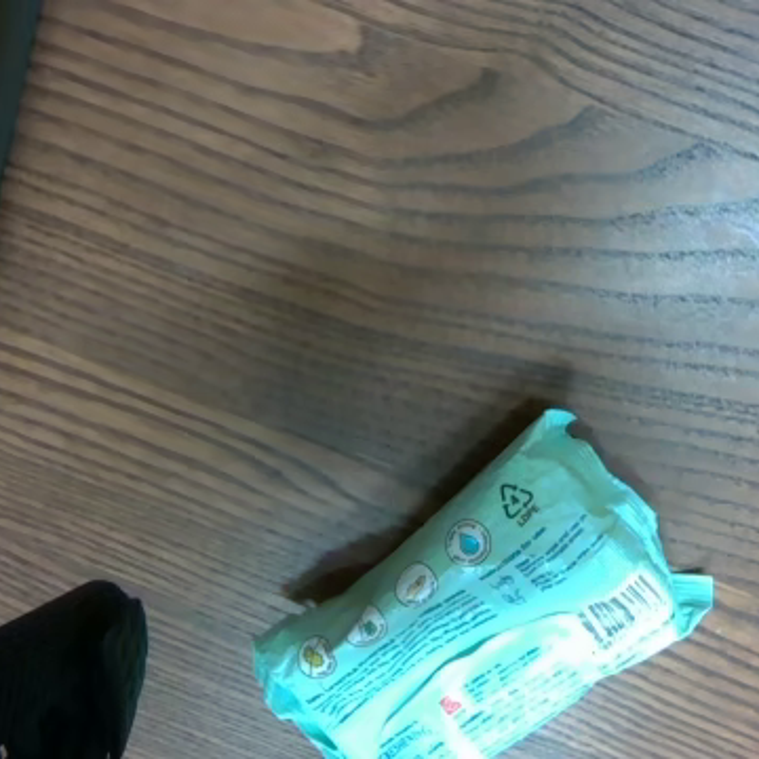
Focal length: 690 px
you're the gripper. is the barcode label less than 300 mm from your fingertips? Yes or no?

Yes

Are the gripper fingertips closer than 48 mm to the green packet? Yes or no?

No

